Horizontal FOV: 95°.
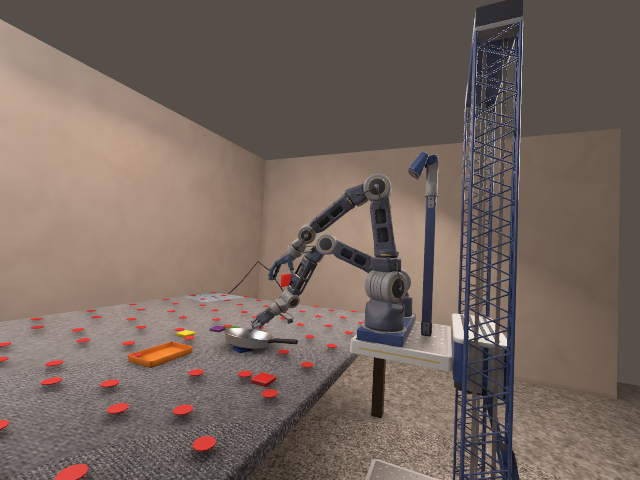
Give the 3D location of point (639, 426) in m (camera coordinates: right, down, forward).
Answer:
(2.436, 1.422, 2.240)

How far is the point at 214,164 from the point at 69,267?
5.791ft

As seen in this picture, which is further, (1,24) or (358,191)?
(1,24)

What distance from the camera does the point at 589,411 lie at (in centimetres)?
242.9

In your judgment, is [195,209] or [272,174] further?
[272,174]

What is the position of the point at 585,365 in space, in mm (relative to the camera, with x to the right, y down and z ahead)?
(2496, 1180, 2762)

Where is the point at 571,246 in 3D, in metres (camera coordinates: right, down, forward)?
(2.441, 0.063, 2.851)

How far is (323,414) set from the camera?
218.1 centimetres

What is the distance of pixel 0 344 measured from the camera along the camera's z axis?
1255mm

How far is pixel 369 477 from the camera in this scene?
135.7 cm

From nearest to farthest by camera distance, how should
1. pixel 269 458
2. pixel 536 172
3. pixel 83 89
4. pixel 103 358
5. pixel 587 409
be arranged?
pixel 103 358, pixel 269 458, pixel 83 89, pixel 587 409, pixel 536 172

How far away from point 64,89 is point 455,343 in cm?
285.4

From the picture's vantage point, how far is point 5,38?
178.6 cm

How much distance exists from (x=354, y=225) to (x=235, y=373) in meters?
2.79

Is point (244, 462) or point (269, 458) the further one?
point (269, 458)

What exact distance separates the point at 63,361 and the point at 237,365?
0.64 meters

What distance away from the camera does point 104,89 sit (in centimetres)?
230.1

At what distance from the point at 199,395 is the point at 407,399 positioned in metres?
2.06

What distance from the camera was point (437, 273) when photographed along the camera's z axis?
10.883ft

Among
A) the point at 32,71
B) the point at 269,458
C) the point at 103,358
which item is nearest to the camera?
the point at 103,358

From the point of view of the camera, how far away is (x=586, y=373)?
108.51 inches

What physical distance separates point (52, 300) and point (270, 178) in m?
2.84

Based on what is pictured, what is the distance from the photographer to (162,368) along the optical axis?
1153 mm
